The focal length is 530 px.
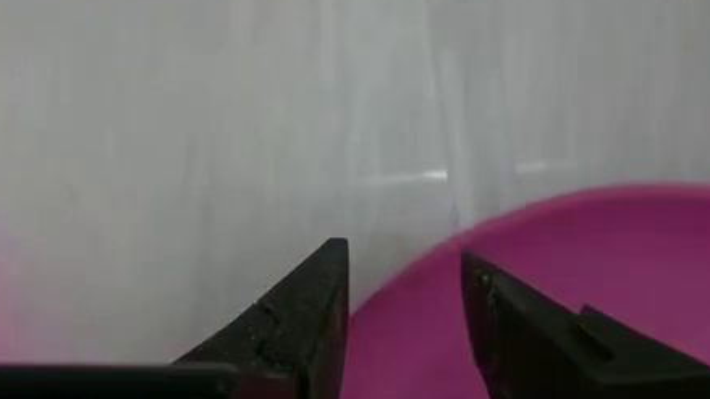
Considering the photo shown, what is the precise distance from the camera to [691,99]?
0.483 ft

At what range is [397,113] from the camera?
5.94 inches

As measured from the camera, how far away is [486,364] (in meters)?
0.093

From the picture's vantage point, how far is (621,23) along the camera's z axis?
151 millimetres

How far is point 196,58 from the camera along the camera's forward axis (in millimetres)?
155

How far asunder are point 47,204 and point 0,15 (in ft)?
0.210

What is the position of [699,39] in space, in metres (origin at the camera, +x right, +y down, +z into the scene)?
(0.100, -0.046, 0.149)

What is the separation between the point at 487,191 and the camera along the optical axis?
147 millimetres

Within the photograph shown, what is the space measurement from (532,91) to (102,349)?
142mm

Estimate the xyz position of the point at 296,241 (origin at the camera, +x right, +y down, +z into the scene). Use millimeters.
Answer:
(-16, 12, 148)

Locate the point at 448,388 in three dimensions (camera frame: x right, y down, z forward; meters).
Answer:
(0.025, 0.051, 0.144)

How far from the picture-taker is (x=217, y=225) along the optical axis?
14.9 centimetres

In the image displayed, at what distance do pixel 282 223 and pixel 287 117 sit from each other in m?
0.031

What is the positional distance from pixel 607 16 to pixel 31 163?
0.176m

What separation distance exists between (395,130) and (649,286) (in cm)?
8.2

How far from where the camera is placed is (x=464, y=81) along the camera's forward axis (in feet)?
0.496

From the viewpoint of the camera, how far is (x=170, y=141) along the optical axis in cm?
15.3

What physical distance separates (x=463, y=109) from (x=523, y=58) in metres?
0.023
